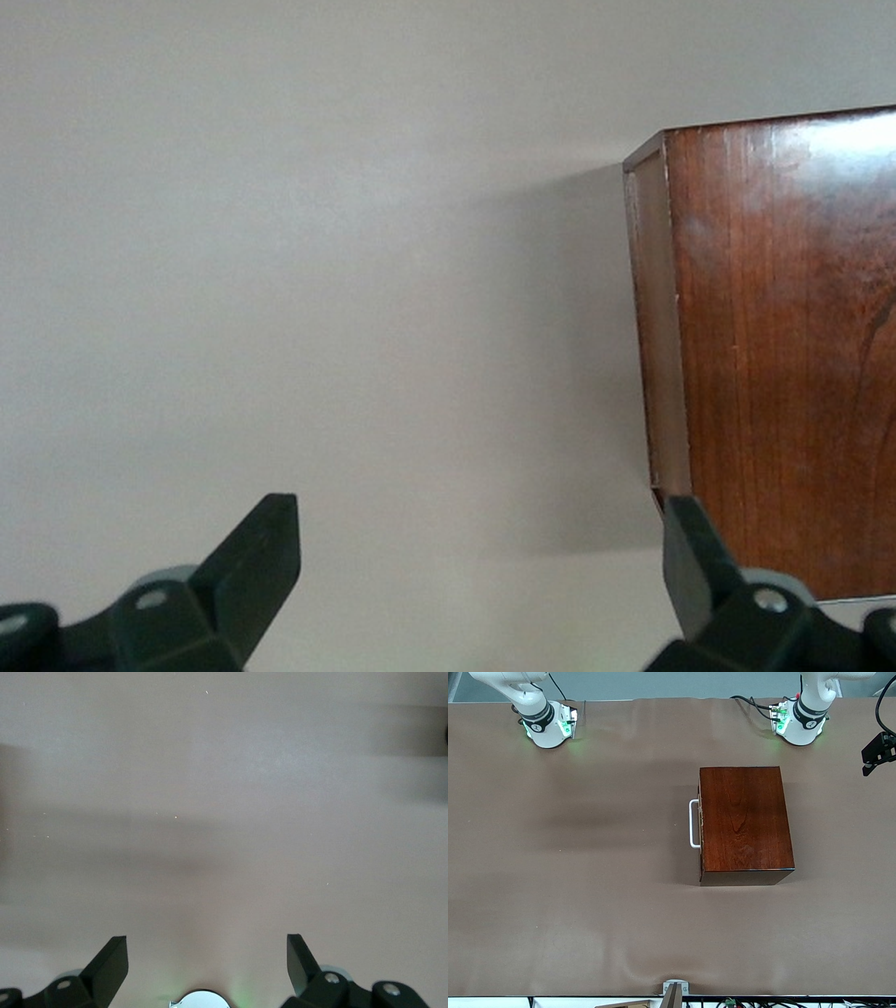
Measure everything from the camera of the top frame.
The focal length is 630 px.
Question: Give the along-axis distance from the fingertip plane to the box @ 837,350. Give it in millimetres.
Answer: About 260 mm.

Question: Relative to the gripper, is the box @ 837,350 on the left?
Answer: no

